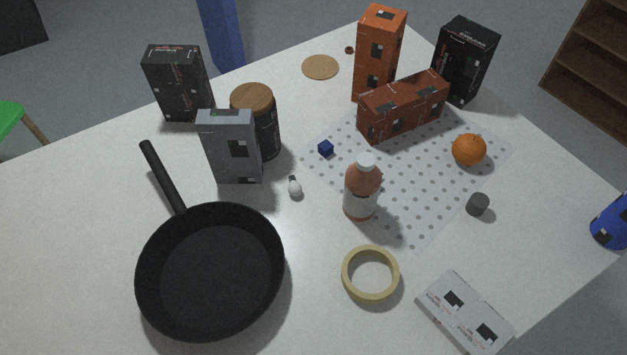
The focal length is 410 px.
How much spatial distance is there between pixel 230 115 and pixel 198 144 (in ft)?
0.720

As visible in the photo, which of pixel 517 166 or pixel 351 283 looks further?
pixel 517 166

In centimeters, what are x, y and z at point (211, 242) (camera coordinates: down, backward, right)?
(11.5, -72.0, -18.0)

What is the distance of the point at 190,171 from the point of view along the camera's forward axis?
0.815 m

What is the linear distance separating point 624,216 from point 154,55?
0.857 meters

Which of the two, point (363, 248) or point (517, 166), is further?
point (517, 166)

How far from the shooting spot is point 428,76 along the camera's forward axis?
2.713 ft

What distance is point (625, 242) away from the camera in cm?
67.4

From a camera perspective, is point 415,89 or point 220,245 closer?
point 220,245

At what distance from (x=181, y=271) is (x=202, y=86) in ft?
1.216

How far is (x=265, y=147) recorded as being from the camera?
782 mm

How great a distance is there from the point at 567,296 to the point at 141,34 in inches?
99.48

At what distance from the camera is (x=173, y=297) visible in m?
0.664

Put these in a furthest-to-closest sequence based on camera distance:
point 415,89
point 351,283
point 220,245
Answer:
point 415,89 > point 220,245 > point 351,283

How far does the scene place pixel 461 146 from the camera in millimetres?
776

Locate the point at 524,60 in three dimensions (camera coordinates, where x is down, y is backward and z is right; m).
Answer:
(-0.651, -2.256, 1.173)

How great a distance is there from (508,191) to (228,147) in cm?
53.0

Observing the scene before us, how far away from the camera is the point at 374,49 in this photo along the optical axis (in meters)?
0.783

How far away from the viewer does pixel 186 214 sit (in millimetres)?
713

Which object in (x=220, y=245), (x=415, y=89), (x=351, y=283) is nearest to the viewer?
(x=351, y=283)

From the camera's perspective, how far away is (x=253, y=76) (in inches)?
38.34

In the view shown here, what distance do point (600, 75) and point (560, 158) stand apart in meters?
1.448

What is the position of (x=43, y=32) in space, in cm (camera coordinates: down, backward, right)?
(-85.2, -237.4, -158.2)
